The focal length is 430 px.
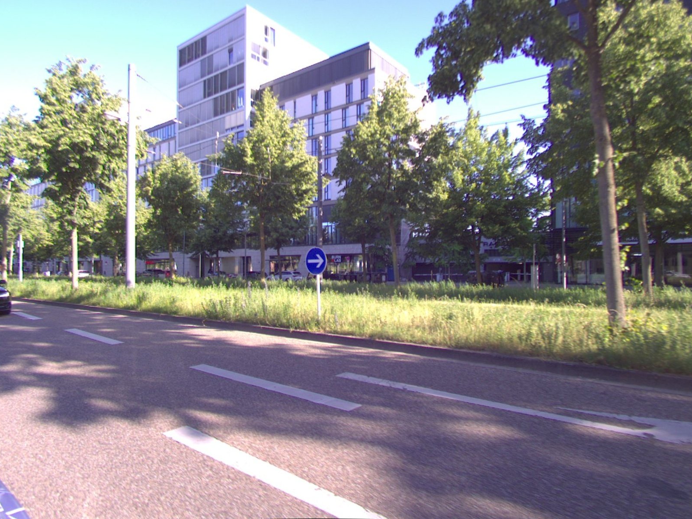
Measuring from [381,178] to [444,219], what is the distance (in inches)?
441

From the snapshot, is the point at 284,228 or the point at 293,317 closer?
the point at 293,317

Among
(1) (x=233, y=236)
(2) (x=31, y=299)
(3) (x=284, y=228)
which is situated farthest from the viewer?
(1) (x=233, y=236)

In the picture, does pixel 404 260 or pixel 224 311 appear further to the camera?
pixel 404 260

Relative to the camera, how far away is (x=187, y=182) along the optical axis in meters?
32.2

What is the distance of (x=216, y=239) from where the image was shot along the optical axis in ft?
150

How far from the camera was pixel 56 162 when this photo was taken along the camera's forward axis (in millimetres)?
17360

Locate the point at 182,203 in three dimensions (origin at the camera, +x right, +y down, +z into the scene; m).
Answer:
(-12.43, -4.17, 32.13)

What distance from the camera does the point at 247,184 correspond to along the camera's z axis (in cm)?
2924

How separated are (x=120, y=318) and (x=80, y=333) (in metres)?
3.39

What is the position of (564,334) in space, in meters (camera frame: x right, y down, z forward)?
(3.11, 1.04, 6.34)

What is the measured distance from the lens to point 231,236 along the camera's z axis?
4689 cm

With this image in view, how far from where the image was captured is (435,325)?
8.18 meters

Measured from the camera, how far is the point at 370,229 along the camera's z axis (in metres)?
35.7

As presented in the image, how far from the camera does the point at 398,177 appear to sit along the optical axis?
23305 mm

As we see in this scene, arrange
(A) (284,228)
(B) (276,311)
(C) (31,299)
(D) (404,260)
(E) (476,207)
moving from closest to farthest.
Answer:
(B) (276,311) < (C) (31,299) < (E) (476,207) < (A) (284,228) < (D) (404,260)

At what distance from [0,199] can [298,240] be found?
83.0ft

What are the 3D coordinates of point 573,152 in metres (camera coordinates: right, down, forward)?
(8.40, -3.87, 16.45)

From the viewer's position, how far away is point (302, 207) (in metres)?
30.8

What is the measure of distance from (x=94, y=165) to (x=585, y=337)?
58.7ft

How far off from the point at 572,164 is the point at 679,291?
570 centimetres

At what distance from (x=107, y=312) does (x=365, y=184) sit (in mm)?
13536

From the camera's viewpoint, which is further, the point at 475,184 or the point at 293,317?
the point at 475,184
